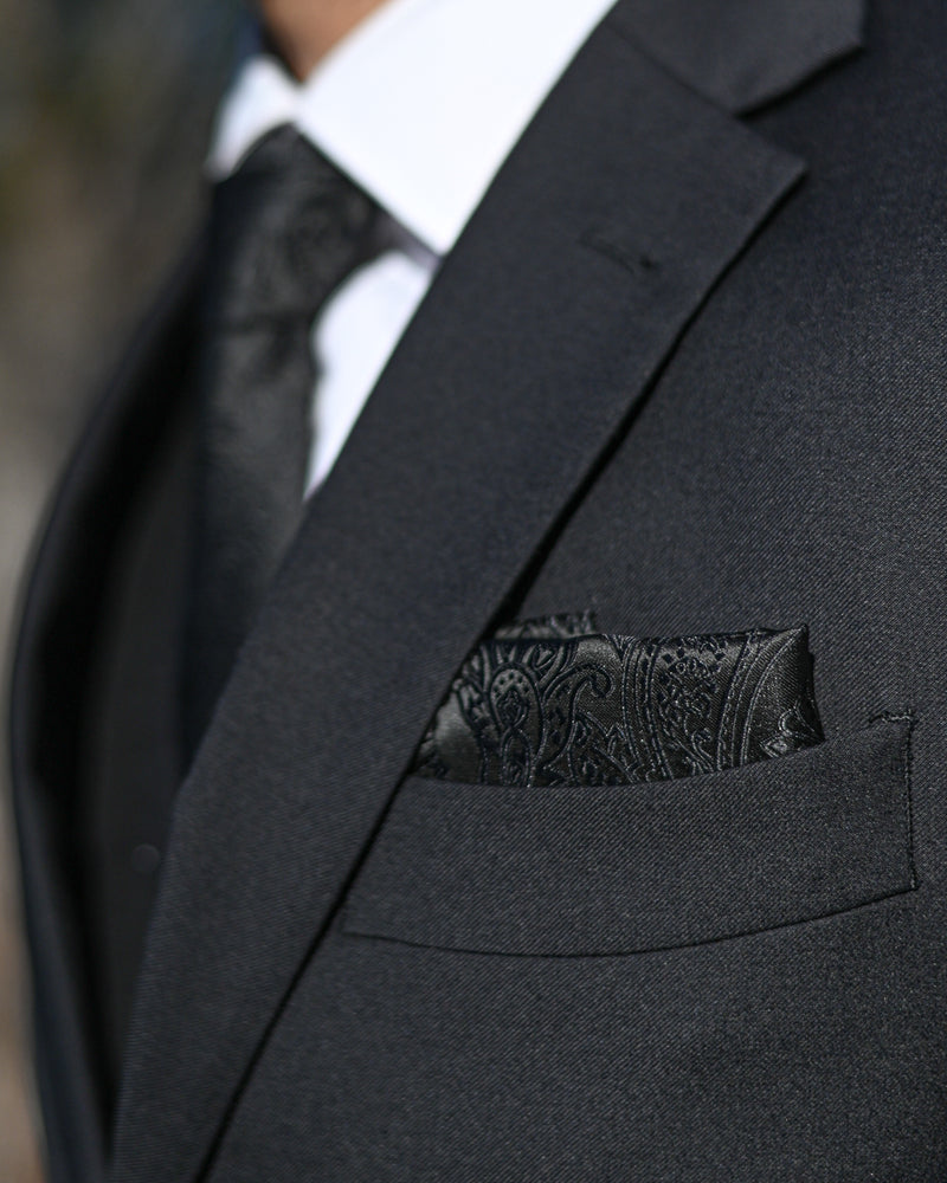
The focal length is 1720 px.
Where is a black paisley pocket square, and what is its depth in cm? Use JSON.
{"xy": [622, 704], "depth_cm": 28.4}
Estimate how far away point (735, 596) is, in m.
0.289
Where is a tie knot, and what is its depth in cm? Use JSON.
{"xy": [284, 232], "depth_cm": 38.5}
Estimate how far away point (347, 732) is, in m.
0.307
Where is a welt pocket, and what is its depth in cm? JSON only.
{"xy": [641, 854], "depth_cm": 28.8}
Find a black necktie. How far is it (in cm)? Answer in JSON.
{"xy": [261, 382], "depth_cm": 37.9}
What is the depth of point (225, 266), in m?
0.392
